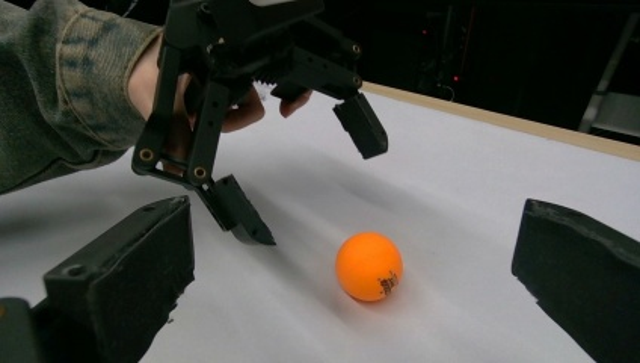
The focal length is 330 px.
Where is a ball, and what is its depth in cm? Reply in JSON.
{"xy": [369, 266], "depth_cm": 18.2}
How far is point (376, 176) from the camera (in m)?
0.321
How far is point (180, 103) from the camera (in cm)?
16.1
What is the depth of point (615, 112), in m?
1.330
